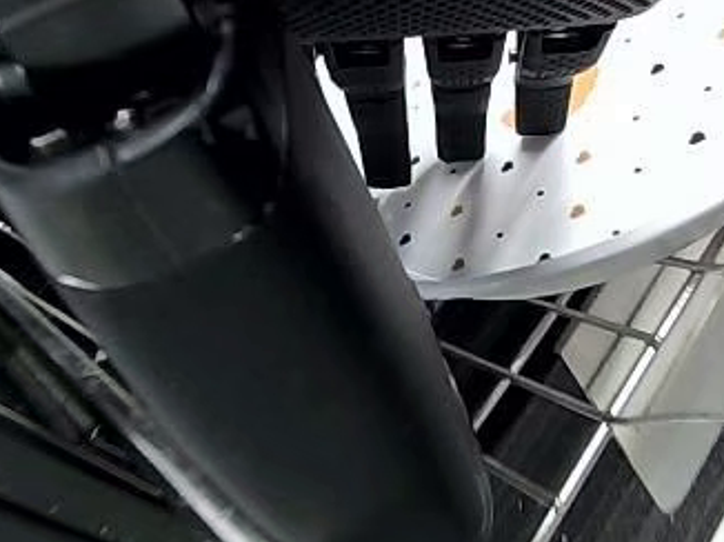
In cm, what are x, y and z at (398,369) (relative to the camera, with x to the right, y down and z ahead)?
(0.4, 1.1, 7.8)

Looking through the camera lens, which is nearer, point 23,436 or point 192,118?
point 192,118

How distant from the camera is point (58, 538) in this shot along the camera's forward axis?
0.159m

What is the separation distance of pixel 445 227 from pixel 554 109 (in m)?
0.039

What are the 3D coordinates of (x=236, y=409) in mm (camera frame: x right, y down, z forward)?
(-13, 14, 69)

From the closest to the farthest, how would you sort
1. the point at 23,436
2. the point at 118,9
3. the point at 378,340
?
the point at 118,9
the point at 378,340
the point at 23,436

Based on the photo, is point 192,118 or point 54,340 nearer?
point 192,118

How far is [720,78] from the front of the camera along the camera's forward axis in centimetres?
15.3

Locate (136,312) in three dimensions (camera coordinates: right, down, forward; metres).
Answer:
(-0.020, 0.004, 0.061)

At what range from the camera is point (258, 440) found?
2.86 inches

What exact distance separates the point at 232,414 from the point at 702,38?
15.7 centimetres

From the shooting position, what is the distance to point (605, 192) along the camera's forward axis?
0.147m

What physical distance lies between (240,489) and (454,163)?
126 millimetres

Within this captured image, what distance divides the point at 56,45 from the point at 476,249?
118 millimetres

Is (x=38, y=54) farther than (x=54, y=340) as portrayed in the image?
No

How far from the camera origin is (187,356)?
64mm

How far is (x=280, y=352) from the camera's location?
0.218 feet

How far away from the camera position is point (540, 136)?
0.174 metres

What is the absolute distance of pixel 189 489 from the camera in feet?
0.397

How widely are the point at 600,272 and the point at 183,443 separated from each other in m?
0.094

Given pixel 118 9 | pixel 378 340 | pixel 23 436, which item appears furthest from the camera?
pixel 23 436

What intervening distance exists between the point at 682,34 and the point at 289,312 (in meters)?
0.156

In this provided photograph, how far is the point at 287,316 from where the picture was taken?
0.211 feet
